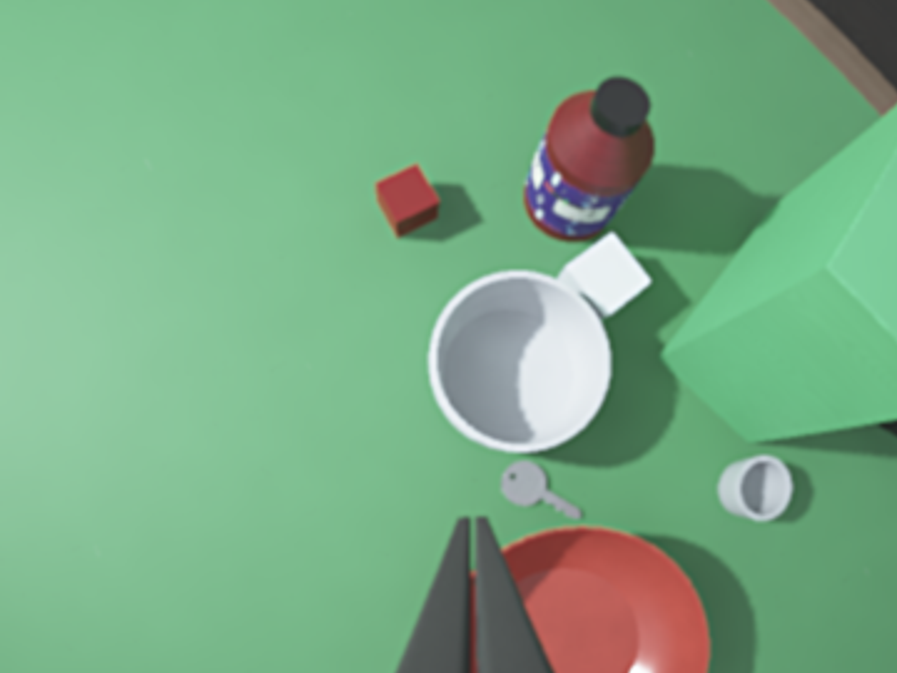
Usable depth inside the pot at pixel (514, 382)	5.1 cm
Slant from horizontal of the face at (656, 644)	40°
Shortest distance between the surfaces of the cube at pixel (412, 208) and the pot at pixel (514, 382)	6.1 cm
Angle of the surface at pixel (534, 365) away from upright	90°
